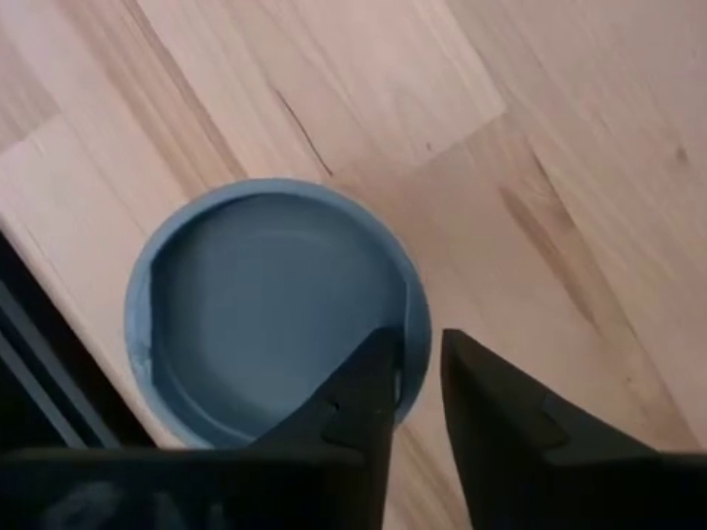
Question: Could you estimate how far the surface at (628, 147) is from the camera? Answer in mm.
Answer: 167 millimetres.

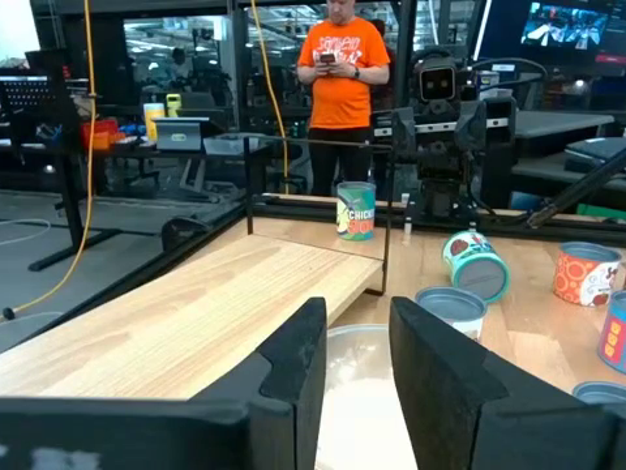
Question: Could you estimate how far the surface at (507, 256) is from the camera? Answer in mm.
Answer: 626 millimetres.

